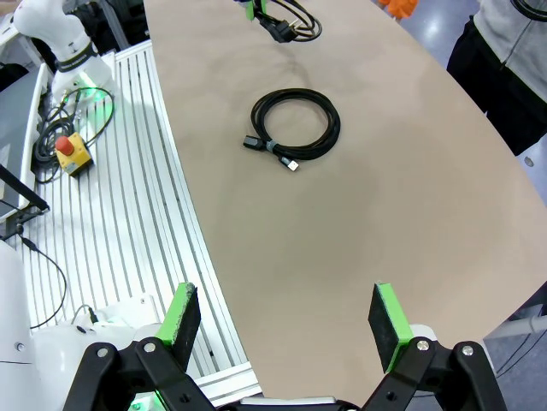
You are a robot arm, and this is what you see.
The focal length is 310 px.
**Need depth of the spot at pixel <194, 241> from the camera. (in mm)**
I'd estimate 593 mm.

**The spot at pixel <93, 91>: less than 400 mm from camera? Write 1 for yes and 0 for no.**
0

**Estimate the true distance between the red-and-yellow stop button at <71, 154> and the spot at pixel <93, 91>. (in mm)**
Roughly 259 mm in a straight line.

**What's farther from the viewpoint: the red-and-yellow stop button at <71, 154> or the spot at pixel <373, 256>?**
The red-and-yellow stop button at <71, 154> is more distant.

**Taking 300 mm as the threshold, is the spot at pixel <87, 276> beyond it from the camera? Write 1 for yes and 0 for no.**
1

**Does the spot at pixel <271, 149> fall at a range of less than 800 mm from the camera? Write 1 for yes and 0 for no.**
1

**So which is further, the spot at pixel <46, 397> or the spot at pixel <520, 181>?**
That would be the spot at pixel <520, 181>.

